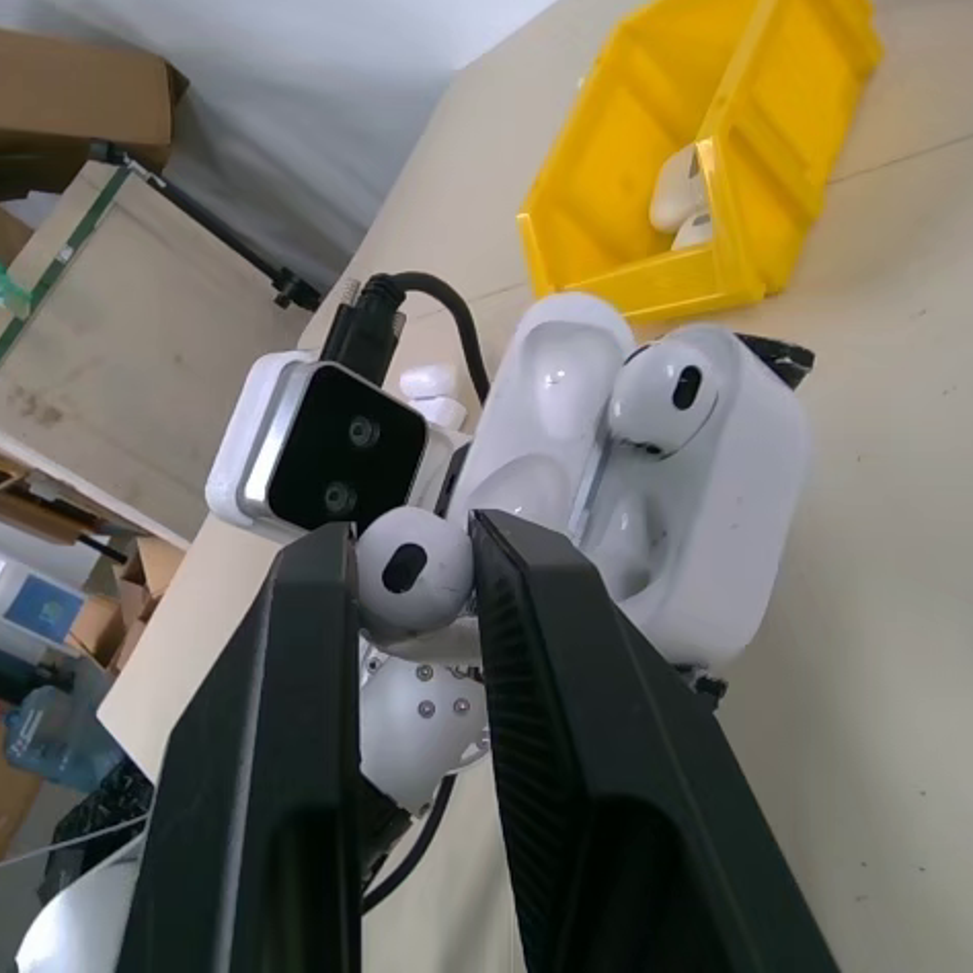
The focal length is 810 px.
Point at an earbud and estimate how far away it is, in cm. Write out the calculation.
Pixel: (664, 393)
Edge pixels: (641, 448), (685, 346)
Size in pixels = sqrt((685 - 641)**2 + (448 - 346)**2) = 111 px
Actual size ~ 1.7 cm
Distance = focal length * actual size / size in pixels = 810 * 1.7 / 111 = 12.4 cm
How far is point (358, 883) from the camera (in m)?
0.061
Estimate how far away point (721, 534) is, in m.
0.122
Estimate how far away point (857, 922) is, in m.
0.207
